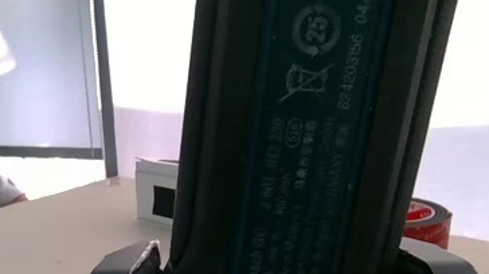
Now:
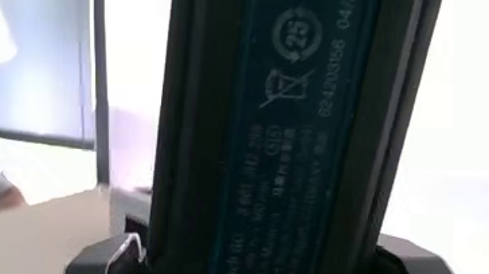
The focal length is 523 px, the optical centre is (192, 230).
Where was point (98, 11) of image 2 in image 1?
[99, 11]
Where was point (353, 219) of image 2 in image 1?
on the gripper
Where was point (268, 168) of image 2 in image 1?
moved
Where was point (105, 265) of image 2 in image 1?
on the gripper
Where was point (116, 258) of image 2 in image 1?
on the gripper
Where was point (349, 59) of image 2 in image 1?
on the gripper
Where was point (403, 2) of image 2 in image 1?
on the gripper
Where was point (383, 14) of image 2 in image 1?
on the gripper
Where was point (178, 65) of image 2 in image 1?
on the gripper
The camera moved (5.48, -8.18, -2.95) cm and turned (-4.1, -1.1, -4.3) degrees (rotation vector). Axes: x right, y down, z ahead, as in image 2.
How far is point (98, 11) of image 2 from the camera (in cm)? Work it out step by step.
Match in image 1: (99, 11)
Lens distortion: small
Without the rotation = (99, 11) rotated by (4.1, 1.1, 4.3) degrees = (125, -40)
Disparity in y = -40 − 11 = -51 px
Pixels from centre = -40 − 230 = -270 px
Depth = (focal length × move down − pixels from centre × move ahead) ÷ disparity = (523 × (-8.18) − (-270) × (-2.95)) ÷ (-51) = (-4278.14 − 796.5) ÷ (-51) = -5074.64 ÷ (-51) = 99.5 cm
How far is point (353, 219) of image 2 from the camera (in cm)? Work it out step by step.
Match in image 1: it moves with the camera, so can't triangulate
Depth by eye ≈ 7.1 cm
